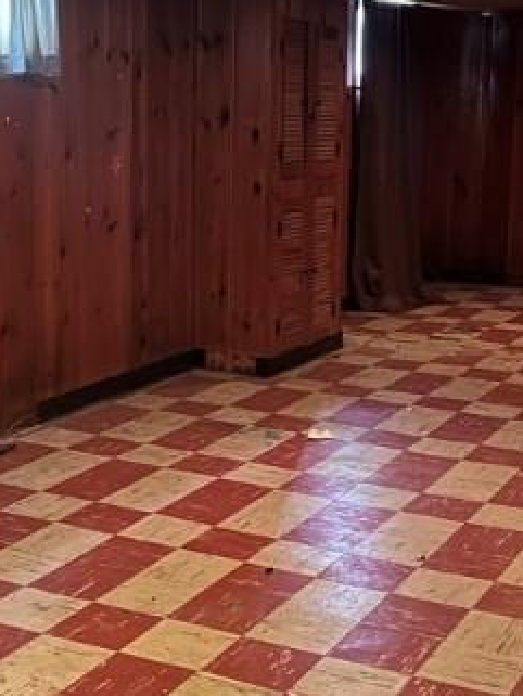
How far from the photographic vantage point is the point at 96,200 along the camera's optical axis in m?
5.33

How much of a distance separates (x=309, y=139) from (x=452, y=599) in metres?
3.33

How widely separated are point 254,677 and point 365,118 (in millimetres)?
5452

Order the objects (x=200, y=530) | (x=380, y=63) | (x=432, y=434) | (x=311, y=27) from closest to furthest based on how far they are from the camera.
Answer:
1. (x=200, y=530)
2. (x=432, y=434)
3. (x=311, y=27)
4. (x=380, y=63)

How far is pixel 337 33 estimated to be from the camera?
639cm

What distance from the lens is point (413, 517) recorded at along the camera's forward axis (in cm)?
412

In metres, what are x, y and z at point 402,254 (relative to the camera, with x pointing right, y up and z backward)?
(0.97, 0.65, -8.20)

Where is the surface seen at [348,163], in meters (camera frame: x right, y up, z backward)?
(0.52, 1.11, -7.05)

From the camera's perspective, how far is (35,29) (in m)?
4.67

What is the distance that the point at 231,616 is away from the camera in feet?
10.8

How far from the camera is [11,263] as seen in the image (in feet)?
15.9

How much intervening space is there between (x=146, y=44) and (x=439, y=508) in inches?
106

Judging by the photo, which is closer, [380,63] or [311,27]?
[311,27]

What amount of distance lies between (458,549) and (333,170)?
10.4 ft

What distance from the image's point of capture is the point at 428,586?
139 inches

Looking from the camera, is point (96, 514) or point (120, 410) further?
point (120, 410)

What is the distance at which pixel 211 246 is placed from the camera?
609 cm

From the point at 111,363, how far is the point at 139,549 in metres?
1.95

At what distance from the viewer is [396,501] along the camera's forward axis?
4.26 m

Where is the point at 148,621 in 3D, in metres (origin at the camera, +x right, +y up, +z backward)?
(-0.31, -0.74, -3.25)

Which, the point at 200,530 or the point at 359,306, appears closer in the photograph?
the point at 200,530

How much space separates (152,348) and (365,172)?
2.61 meters

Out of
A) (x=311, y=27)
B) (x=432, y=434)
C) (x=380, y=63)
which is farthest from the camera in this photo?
(x=380, y=63)
